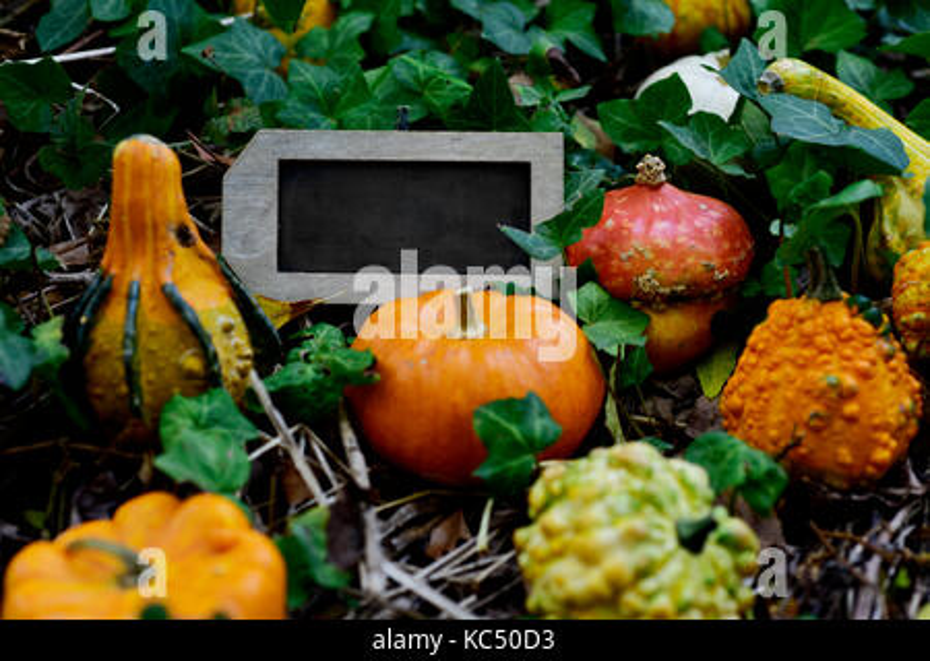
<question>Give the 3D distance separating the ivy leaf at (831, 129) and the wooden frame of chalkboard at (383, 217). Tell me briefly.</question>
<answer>Somewhere around 19.9 cm.</answer>
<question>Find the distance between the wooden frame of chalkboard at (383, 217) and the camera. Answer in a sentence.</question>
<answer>The wooden frame of chalkboard at (383, 217) sits about 59.7 cm away.</answer>
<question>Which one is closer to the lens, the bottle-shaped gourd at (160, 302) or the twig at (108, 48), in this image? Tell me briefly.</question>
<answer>Looks like the bottle-shaped gourd.</answer>
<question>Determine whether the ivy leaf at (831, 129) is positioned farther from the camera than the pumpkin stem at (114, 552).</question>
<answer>Yes</answer>
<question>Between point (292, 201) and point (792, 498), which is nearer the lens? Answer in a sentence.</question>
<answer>Point (792, 498) is closest.</answer>
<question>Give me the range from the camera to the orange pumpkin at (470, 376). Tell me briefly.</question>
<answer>53.0 cm or so.</answer>
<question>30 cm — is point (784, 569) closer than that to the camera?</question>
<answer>No</answer>
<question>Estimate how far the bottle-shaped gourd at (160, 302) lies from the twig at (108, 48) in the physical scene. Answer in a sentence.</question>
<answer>That's roughly 23.6 cm.</answer>
